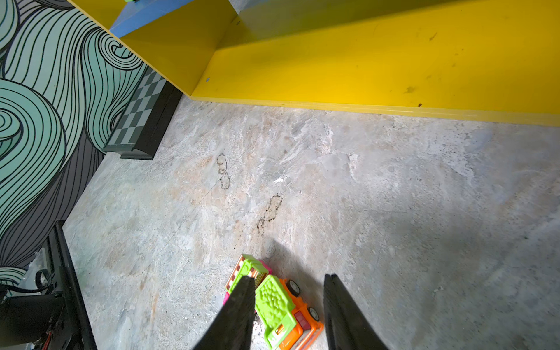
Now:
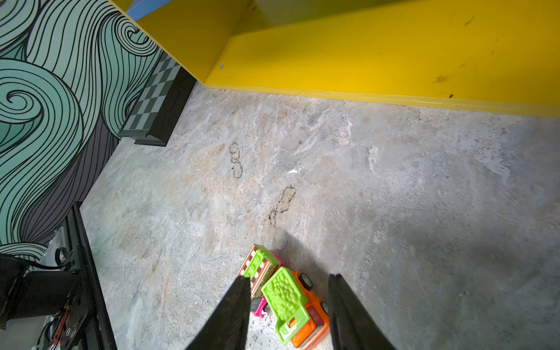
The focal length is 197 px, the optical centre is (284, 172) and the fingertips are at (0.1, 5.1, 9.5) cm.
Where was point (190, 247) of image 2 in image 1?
[179, 261]
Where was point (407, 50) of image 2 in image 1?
[380, 63]
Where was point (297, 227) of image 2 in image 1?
[284, 234]
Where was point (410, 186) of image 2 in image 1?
[388, 190]
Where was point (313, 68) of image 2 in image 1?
[295, 80]
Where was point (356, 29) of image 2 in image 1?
[334, 44]
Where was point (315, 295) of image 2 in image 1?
[303, 301]
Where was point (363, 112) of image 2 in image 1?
[343, 121]
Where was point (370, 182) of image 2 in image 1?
[351, 188]
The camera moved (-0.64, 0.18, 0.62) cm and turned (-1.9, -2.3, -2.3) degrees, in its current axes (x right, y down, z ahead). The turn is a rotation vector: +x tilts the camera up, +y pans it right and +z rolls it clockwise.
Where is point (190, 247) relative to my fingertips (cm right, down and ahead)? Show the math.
Same point in image 1: (179, 261)
Lens distortion: small
Corrected for the turn = (179, 261) rotated by (1.9, 2.3, 2.3) degrees = (187, 248)
Parallax in x = 187 - 190 = -3 px, too small to triangulate
Depth by eye: about 24.8 cm
Right of the camera: about -11.8 cm
Down from the camera: about 8.8 cm
Offset = (right, down, depth) - fingertips = (-11.8, 8.8, 24.8) - (0.1, 5.1, 9.5) = (-11.9, 3.7, 15.3) cm
Would closing now pinch that exact spot? no
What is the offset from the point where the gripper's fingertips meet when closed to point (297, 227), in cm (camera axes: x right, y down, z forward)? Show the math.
Same point in image 1: (284, 234)
Lens distortion: small
Corrected for the turn = (284, 234) rotated by (1.9, 2.3, 2.3) degrees = (290, 227)
Parallax in x = 290 - 297 = -7 px, too small to triangulate
Depth by eye: about 18.3 cm
Right of the camera: about 1.2 cm
Down from the camera: about 4.7 cm
Offset = (right, down, depth) - fingertips = (1.2, 4.7, 18.3) - (0.1, 5.1, 9.5) = (1.1, -0.4, 8.8) cm
Would closing now pinch that exact spot? no
